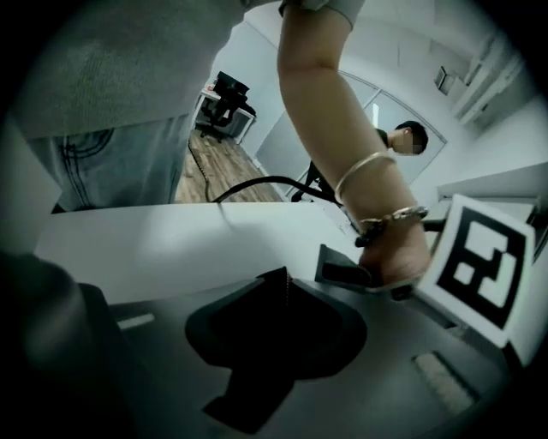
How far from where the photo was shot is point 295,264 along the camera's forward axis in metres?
0.227

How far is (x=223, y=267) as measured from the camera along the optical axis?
142 mm

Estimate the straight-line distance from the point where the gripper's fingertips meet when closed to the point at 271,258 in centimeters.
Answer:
9.4

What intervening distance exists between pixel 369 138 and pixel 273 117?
2.699 metres

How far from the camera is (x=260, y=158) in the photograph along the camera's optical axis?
2434 millimetres

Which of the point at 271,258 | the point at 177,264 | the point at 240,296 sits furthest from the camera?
the point at 271,258

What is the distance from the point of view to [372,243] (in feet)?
0.353

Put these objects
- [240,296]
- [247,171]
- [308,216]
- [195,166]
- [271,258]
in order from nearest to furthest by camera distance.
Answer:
[240,296], [271,258], [308,216], [195,166], [247,171]

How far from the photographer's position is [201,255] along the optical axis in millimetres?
133

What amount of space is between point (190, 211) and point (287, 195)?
6.822ft

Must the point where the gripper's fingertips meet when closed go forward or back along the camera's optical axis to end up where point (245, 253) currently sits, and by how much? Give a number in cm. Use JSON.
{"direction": "forward", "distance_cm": 6.8}

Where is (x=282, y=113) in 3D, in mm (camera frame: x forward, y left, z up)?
(2013, -97, 1866)

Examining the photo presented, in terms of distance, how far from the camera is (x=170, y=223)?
129mm

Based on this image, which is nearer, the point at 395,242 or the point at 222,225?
the point at 395,242

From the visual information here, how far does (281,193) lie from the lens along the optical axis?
7.367 ft

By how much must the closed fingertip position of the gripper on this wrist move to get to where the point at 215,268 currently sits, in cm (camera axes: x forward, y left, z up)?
(2.8, 6.4, -0.8)

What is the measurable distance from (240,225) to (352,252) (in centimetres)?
47.1

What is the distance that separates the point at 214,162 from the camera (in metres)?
1.704

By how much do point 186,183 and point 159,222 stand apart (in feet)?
4.679

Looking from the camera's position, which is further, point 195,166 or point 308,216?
point 195,166

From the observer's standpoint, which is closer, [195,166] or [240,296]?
[240,296]

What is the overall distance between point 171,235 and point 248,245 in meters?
0.104

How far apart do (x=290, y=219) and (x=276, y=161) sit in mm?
2165

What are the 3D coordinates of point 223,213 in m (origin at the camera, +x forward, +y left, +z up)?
(0.193, 0.084, 0.002)

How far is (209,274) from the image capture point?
126 mm

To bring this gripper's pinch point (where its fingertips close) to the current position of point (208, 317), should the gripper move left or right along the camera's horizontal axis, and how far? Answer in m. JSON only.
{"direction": "left", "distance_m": 0.024}

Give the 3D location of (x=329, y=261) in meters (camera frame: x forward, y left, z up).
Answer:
(0.116, -0.051, -0.045)
